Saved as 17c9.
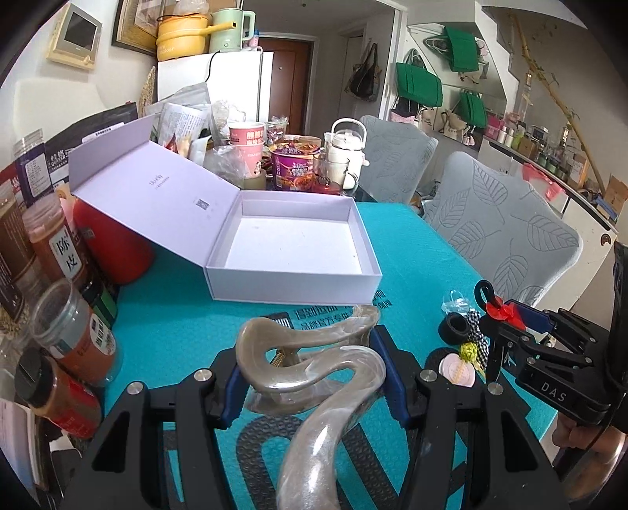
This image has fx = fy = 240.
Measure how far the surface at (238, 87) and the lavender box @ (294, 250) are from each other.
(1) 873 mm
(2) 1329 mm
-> (1)
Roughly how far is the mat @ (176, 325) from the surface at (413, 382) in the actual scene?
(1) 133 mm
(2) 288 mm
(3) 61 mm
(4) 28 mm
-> (2)
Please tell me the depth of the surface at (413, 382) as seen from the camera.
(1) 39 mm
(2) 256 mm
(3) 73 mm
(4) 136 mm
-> (3)
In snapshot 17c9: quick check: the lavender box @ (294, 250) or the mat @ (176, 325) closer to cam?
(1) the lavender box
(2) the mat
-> (2)
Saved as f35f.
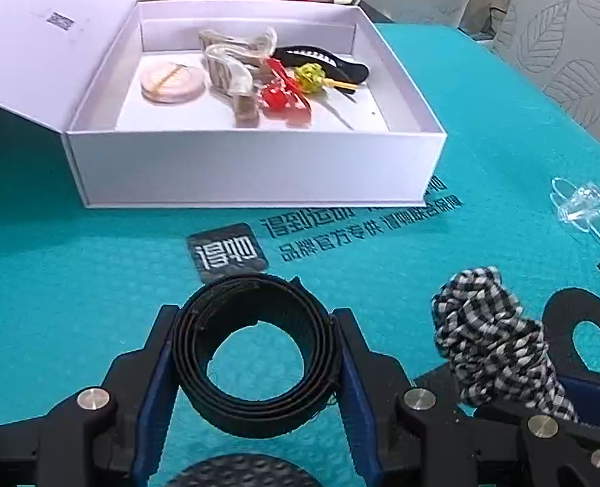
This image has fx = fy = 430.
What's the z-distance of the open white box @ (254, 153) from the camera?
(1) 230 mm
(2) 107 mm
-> (1)
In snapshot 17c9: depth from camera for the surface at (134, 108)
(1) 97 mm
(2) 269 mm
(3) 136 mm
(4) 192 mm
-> (2)
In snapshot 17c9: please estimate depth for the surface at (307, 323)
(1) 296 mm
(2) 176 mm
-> (1)
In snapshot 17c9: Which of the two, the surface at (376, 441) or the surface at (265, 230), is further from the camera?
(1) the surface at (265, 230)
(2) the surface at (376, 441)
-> (1)
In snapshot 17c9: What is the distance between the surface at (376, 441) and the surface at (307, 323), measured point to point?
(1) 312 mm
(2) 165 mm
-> (2)
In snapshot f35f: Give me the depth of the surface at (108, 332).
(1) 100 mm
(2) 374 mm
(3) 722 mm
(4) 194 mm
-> (4)
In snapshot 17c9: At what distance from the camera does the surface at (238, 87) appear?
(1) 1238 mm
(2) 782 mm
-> (2)
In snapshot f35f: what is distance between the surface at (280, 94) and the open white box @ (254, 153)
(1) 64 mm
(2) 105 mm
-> (2)
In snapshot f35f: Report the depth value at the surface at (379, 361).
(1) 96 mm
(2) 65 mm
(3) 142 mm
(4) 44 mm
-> (1)
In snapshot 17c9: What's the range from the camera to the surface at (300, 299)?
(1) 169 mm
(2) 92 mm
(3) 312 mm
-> (3)
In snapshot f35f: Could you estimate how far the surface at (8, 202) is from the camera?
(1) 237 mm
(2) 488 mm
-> (1)
